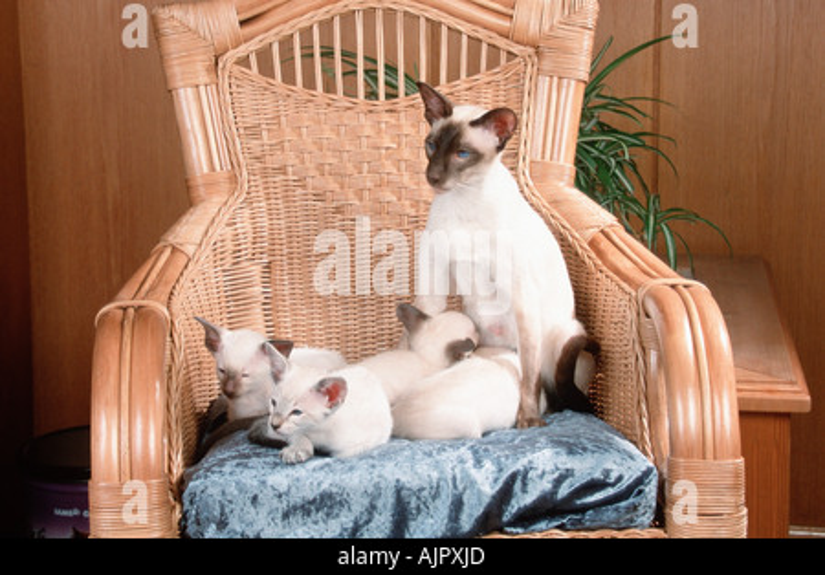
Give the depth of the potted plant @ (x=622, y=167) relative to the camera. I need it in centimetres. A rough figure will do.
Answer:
212 cm
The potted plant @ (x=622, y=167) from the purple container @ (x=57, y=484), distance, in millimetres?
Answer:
914 mm
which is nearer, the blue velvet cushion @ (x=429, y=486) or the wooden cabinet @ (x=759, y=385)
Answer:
the blue velvet cushion
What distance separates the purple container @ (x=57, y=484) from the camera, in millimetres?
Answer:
1997 mm
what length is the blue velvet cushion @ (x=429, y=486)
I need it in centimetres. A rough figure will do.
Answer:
49 cm
